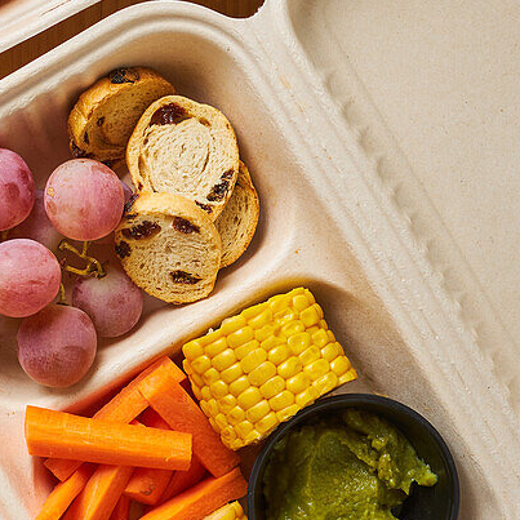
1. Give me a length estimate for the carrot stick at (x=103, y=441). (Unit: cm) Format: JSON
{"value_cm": 5}
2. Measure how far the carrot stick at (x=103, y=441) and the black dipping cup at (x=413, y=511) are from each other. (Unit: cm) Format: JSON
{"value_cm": 10}
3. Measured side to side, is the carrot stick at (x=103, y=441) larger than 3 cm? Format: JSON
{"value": false}
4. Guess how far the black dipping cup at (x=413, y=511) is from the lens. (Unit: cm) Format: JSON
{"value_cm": 39}
